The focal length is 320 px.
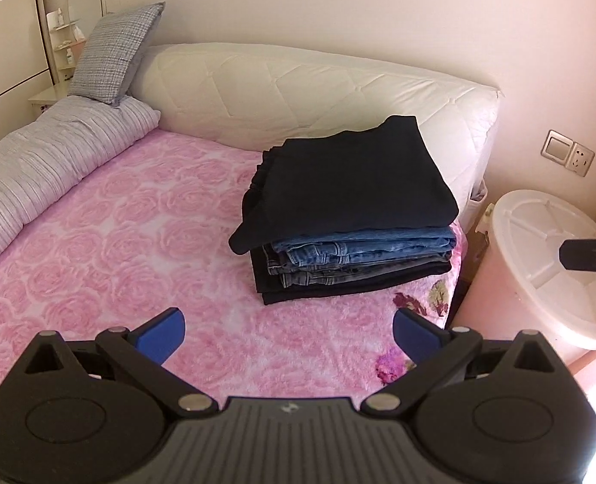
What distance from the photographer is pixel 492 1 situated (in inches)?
20.13

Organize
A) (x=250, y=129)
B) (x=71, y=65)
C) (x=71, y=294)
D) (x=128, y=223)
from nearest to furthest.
(x=71, y=294), (x=128, y=223), (x=250, y=129), (x=71, y=65)

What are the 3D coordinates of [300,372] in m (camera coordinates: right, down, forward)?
(0.005, 0.195, 0.450)

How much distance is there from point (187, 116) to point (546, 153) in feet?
3.596

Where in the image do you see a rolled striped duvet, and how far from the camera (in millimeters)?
(38, 165), 682 millimeters

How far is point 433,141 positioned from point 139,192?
74.3 centimetres

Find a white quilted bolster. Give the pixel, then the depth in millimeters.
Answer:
[317,88], 726 millimeters

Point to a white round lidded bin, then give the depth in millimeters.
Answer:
[530,245], 577 millimeters

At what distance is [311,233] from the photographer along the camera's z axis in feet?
1.485

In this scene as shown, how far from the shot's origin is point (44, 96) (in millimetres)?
1240

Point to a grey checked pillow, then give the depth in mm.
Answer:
(116,54), 821 mm

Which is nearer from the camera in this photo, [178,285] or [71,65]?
[178,285]

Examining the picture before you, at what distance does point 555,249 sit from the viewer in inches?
22.66

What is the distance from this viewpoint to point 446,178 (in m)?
0.678

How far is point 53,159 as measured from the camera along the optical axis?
70.9 centimetres

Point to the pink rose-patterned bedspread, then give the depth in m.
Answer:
(116, 260), 0.620 m

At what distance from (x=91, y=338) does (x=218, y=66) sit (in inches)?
31.23

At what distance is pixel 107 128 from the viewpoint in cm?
82.5

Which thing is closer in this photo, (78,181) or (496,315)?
(496,315)

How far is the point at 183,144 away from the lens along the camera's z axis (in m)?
0.927

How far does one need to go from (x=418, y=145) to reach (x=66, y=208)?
91.7cm

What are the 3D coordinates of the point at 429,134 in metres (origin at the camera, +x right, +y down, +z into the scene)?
(0.296, -0.240, 0.647)
